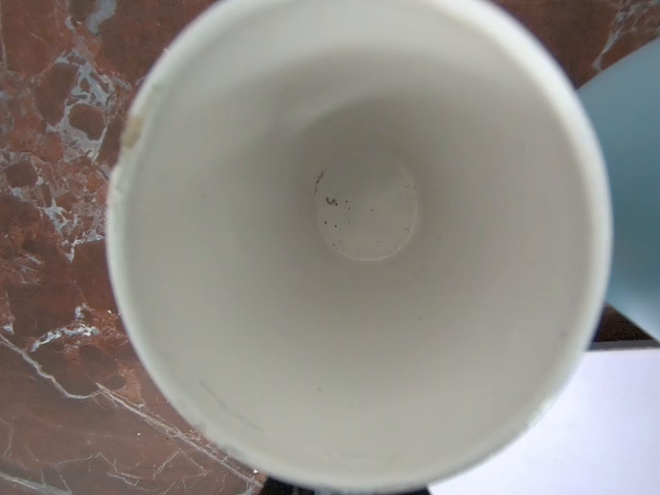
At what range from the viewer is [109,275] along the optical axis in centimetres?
18.8

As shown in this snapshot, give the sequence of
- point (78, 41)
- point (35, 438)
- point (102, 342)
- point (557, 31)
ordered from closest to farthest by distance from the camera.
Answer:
point (557, 31)
point (78, 41)
point (102, 342)
point (35, 438)

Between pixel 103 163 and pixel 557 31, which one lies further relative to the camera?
pixel 103 163

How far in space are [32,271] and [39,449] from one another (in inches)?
5.28

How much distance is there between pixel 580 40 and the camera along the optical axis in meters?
0.12

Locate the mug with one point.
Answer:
(359,207)

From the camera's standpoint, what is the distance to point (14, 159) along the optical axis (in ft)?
0.59

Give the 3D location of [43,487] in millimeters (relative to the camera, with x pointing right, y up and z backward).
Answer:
(-218, -172, -248)

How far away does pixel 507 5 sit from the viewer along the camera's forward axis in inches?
4.77

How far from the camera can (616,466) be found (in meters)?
0.16

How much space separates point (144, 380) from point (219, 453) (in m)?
0.07

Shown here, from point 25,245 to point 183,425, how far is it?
14.2 cm

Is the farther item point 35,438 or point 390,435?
point 35,438

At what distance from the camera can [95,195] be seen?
176 mm

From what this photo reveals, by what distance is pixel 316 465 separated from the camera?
0.06 meters

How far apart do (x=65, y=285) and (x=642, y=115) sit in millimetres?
268

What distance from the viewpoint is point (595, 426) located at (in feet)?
0.52

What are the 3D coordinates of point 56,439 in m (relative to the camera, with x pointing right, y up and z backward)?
(-0.196, -0.129, -0.232)
